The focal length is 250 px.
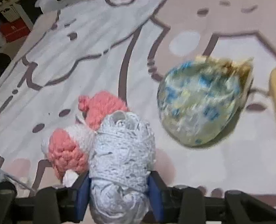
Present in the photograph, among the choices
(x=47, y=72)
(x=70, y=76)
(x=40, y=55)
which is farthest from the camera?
(x=40, y=55)

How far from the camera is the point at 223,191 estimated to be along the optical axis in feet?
0.66

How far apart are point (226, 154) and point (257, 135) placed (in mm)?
39

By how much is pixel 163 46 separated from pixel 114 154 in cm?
27.6

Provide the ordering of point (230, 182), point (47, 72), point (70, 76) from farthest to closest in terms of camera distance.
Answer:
point (47, 72) → point (70, 76) → point (230, 182)

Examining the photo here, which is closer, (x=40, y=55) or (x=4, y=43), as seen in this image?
(x=40, y=55)

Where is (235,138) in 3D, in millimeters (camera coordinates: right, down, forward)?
(99, 27, 233)

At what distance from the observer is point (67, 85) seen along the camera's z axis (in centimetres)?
38.3

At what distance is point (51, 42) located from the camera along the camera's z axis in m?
0.51

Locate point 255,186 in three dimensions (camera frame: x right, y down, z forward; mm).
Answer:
(106, 65, 194)

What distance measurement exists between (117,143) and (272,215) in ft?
0.28

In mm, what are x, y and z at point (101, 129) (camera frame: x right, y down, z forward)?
(-21, 10, 142)

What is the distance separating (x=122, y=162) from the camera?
125 millimetres

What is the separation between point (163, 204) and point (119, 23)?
44.0 centimetres

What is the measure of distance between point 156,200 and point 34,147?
24.9 cm

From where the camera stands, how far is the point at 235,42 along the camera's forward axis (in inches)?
12.74

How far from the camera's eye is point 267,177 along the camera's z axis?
0.640 ft

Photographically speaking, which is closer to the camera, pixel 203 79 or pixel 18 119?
pixel 203 79

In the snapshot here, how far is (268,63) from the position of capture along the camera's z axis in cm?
28.0

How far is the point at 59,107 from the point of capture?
353 millimetres

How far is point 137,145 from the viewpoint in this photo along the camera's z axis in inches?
5.21

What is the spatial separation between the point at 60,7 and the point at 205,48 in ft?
2.98

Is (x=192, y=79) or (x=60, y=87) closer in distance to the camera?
(x=192, y=79)
